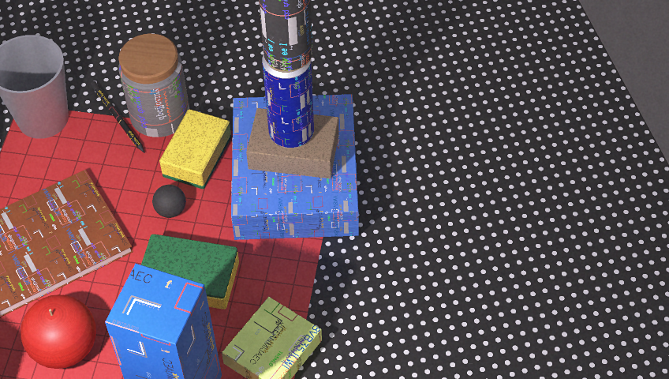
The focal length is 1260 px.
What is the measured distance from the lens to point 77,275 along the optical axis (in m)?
1.47

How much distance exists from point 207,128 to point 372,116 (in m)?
0.21

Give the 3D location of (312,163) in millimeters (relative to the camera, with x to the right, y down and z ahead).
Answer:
(-26, -31, 1461)

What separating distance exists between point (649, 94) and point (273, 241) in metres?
1.41

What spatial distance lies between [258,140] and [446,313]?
0.970 feet

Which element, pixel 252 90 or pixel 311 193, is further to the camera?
pixel 252 90

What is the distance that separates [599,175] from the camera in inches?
60.81

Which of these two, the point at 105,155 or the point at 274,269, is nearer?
the point at 274,269

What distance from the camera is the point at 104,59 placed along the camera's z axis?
5.451ft

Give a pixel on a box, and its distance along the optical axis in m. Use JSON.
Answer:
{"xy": [162, 328], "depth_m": 1.206}

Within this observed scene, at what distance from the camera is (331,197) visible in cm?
146.7

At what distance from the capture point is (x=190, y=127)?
1552 millimetres

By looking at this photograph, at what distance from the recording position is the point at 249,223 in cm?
147.0

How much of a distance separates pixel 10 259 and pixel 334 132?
15.95 inches

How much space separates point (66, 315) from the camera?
1359mm

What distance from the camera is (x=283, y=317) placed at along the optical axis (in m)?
1.41

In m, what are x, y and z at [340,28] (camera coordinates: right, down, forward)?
(0.008, -0.216, 1.688)
